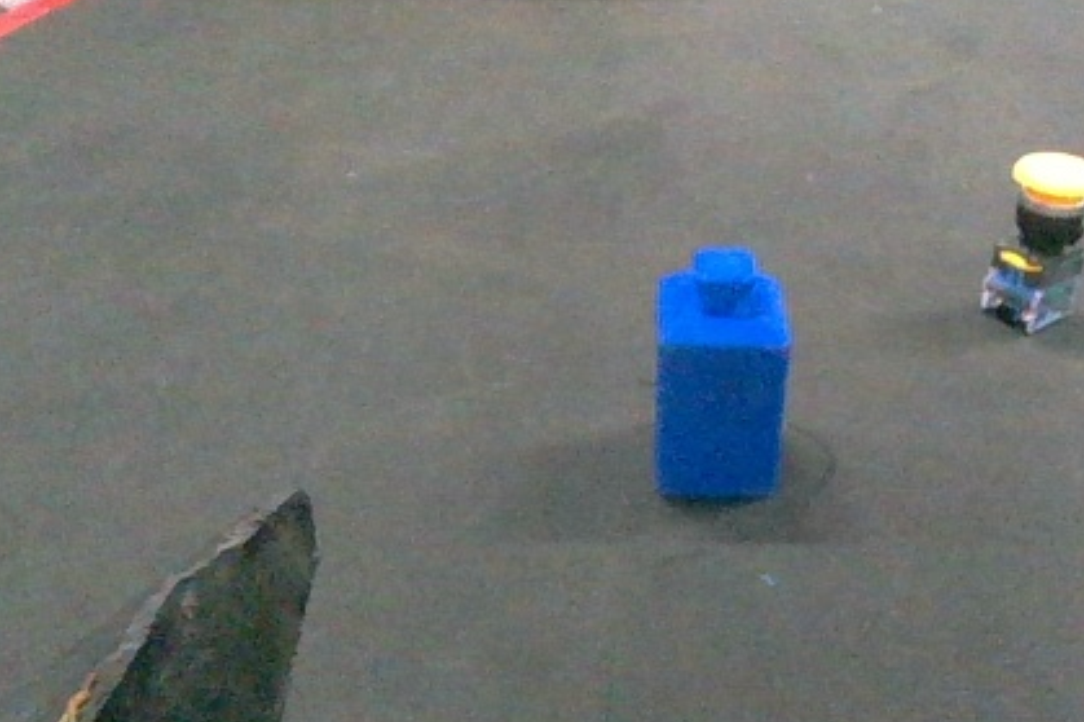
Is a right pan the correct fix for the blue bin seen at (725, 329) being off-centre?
yes
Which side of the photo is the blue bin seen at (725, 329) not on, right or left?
left
